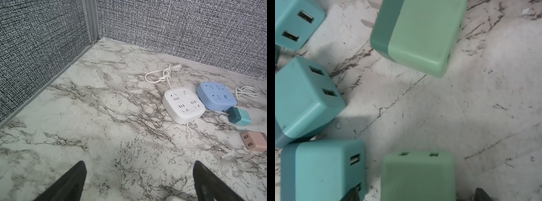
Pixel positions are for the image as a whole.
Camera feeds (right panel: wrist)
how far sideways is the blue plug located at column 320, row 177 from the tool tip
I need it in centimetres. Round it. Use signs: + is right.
-6

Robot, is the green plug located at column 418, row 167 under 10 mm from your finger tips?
No

